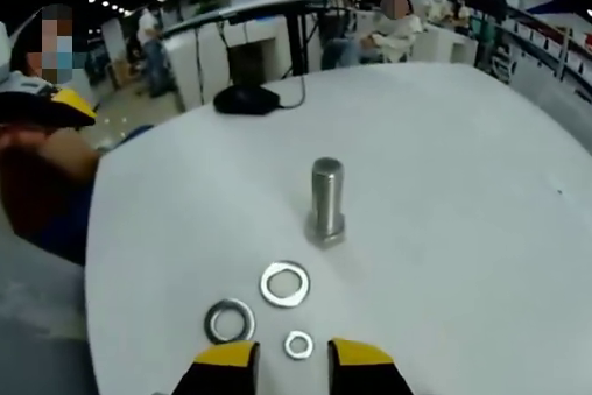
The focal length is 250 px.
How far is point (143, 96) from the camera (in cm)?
300.3
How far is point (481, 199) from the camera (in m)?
0.198
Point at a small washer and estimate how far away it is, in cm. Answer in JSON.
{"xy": [298, 346], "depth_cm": 14.5}
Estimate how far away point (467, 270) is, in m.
0.158
